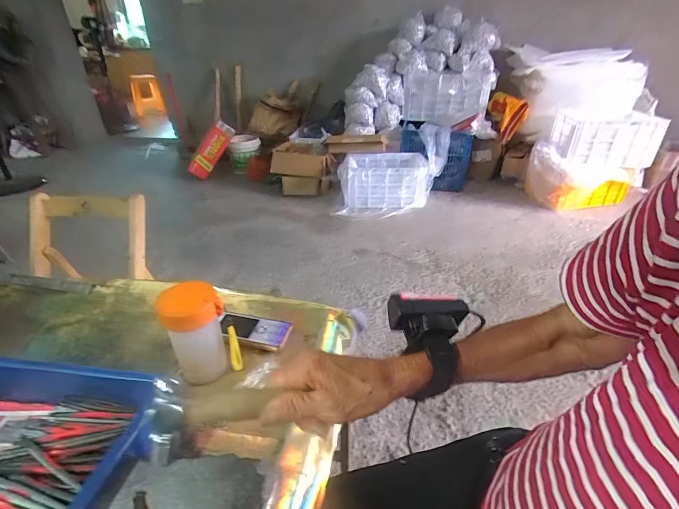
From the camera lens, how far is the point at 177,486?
1.099ft

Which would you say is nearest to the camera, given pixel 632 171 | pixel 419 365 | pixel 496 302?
pixel 419 365

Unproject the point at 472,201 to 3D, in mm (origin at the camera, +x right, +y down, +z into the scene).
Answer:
(914, -363, 2495)

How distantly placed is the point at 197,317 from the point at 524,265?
167.3 cm

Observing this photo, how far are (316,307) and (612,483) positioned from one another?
0.48 meters

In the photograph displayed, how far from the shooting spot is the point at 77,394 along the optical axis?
0.44 metres

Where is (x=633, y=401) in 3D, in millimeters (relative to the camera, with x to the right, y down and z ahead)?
(155, 78, 192)

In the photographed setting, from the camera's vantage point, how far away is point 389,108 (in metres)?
2.69

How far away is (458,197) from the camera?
2.55 m

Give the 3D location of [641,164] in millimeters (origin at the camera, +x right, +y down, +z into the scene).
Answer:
(1705, -510, 2050)

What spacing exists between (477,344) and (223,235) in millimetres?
1801

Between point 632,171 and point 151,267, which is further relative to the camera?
point 632,171

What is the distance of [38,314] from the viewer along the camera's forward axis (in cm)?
62.4

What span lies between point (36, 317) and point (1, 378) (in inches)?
7.82

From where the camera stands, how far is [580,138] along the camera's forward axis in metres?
2.02

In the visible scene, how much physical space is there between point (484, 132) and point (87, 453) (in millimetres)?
2588

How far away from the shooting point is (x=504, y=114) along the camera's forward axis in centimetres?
243.1

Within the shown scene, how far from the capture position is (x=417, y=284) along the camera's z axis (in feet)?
5.41

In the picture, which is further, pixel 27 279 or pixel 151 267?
pixel 151 267

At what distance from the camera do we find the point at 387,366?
297 millimetres

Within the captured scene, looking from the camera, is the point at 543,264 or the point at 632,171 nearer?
the point at 543,264

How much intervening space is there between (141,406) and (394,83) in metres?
2.67

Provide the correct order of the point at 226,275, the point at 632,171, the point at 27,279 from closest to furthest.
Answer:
the point at 27,279 → the point at 226,275 → the point at 632,171
